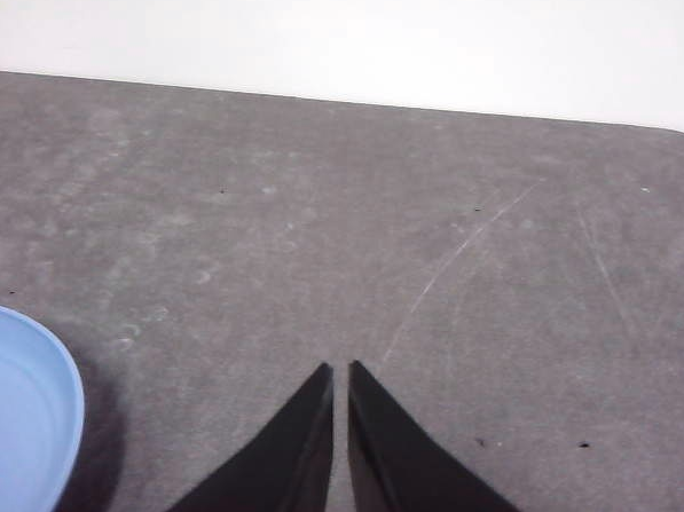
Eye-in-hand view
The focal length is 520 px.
* **the blue plate seen at (14, 412) vert. offset from the gripper axis, wrist cam (inches):** down: 3
* **forward distance from the jaw tips along the approach axis to the blue plate seen at (14, 412) (inches):** 4
* **the blue plate seen at (14, 412) lateral offset relative to the gripper (inches):** left: 6
